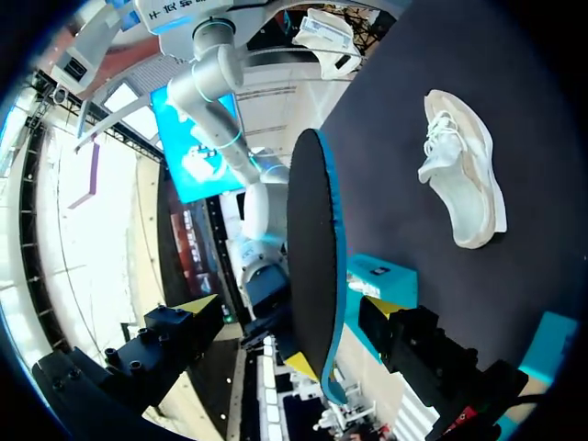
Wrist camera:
Quick one: point (166, 288) or point (349, 382), which is farther out from the camera?
point (166, 288)
Quick one: point (414, 191) or point (284, 124), which is farther out from the camera?
point (284, 124)
Quick one: point (415, 181) or point (213, 232), which is farther out from the camera?
point (213, 232)
how far between point (264, 326) and point (166, 288)
Give it in m. No need to be exact.
6.9
For this image, is point (264, 326) less than 0.32 m away from the camera? Return a boolean.
true
Work out how far point (349, 382) is from point (284, 124). Give it in m. No need to be exact.
7.2
